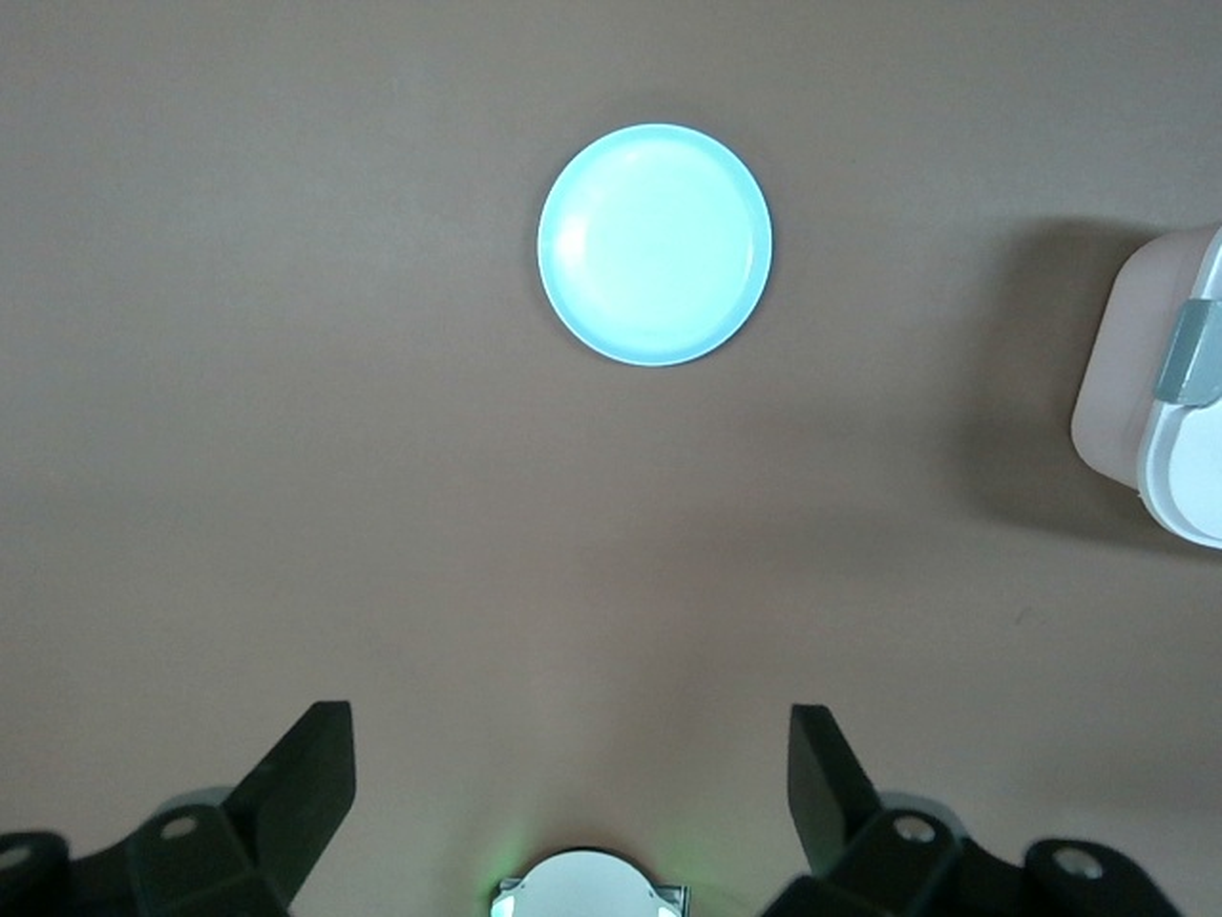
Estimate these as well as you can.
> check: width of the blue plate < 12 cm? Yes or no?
No
